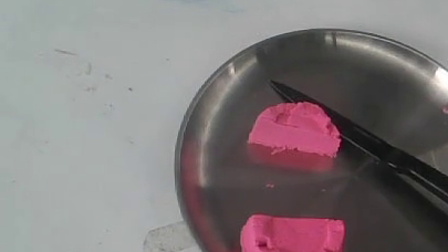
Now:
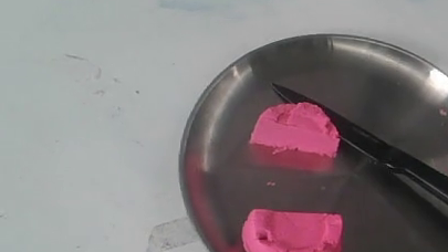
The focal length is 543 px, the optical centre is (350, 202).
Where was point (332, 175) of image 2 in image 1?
[333, 176]
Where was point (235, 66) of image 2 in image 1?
[231, 63]
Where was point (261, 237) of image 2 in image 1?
[261, 244]
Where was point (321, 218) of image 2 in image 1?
[322, 224]
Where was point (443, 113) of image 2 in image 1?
[445, 111]
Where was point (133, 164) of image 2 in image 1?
[126, 165]
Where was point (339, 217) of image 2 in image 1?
[340, 223]
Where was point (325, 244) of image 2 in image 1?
[327, 251]
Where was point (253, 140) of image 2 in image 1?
[251, 140]
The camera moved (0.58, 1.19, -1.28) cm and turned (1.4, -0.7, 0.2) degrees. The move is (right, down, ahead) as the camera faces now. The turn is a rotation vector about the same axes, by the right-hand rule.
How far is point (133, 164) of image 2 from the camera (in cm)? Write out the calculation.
Match in image 1: (126, 165)
Lens distortion: small
With the camera's turn undone = (126, 165) rotated by (-1.4, 0.7, -0.2) degrees = (134, 179)
Parallax in y = 179 − 164 = 15 px
Pixels from centre = 179 − 202 = -23 px
Depth = (focal length × move down − pixels from centre × move ahead) / parallax = (543 × 1.19 − (-23) × (-1.28)) / 15 = (646.17 − 29.44) / 15 = 616.73 / 15 = 41.1 cm
